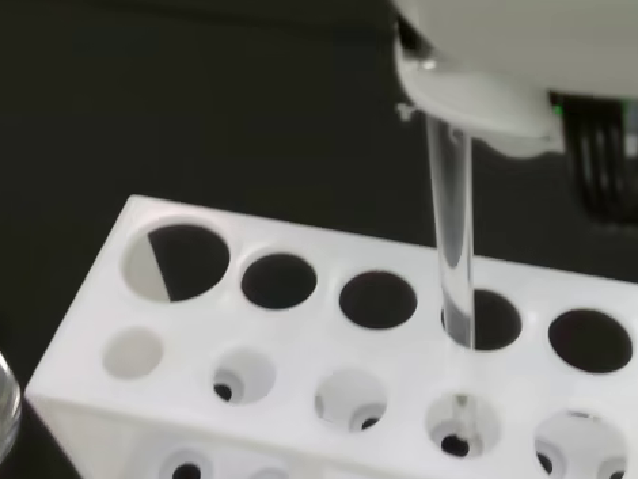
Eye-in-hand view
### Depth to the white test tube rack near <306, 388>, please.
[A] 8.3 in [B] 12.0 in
A

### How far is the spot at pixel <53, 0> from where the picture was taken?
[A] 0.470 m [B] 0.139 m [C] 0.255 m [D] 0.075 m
A

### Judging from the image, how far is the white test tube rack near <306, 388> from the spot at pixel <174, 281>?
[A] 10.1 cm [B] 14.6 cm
B

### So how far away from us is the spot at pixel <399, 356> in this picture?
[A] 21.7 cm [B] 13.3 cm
A

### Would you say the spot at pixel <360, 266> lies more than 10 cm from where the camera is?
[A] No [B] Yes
B

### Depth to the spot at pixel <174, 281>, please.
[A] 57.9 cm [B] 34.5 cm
B

